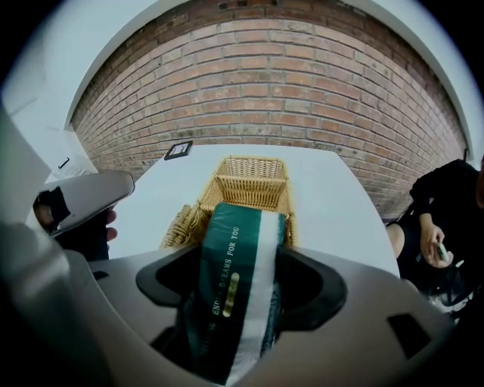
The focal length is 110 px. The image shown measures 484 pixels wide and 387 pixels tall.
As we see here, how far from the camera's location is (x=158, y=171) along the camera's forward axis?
39.0cm

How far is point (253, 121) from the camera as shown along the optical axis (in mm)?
475

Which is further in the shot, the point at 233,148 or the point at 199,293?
the point at 233,148

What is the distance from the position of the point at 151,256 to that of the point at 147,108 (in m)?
0.811

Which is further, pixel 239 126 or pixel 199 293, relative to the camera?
pixel 239 126

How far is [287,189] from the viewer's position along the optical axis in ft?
0.517

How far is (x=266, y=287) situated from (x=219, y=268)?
0.047 meters

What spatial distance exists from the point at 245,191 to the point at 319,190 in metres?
0.211

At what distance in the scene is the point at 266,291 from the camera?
8.2cm

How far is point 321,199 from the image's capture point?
0.245 meters

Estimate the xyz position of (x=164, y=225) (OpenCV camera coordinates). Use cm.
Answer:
(-17.2, 7.9, 22.9)

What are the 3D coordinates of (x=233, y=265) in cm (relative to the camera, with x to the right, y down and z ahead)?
(-0.6, 6.7, 9.2)

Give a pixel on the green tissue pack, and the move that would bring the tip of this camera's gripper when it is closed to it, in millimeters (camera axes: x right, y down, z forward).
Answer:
(234, 287), offset (2, 32, -24)

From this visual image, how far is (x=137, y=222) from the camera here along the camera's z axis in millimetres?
233

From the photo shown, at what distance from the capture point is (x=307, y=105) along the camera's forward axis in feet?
1.248

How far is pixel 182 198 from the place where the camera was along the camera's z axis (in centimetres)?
28.3

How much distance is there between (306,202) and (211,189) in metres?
0.215

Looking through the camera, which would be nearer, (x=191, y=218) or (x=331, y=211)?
(x=191, y=218)
